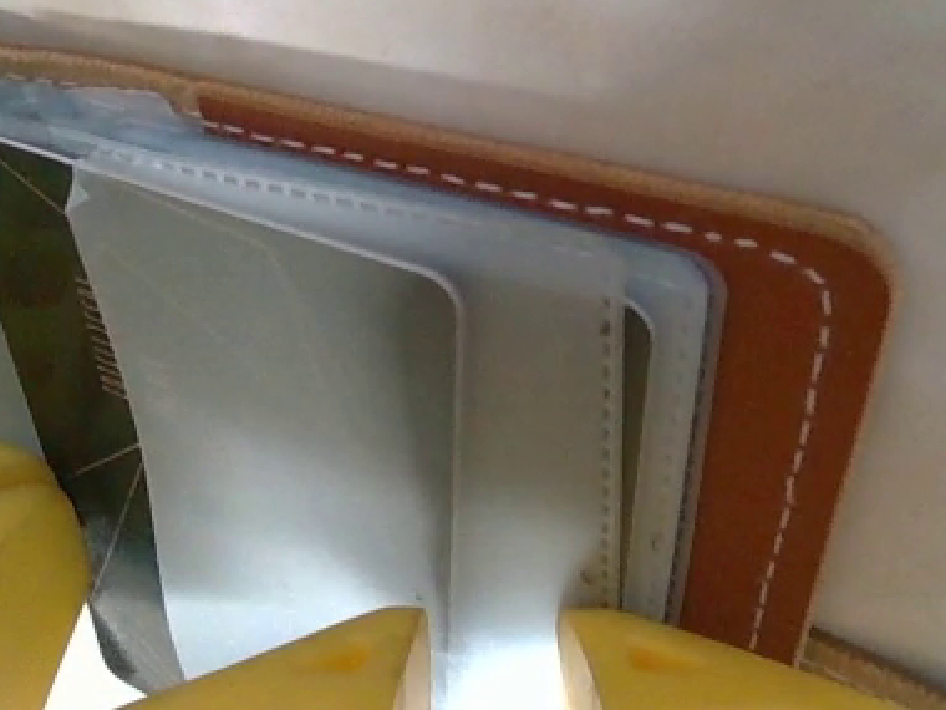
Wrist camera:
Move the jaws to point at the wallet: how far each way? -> 1.4 centimetres to the left, 3.0 centimetres up.
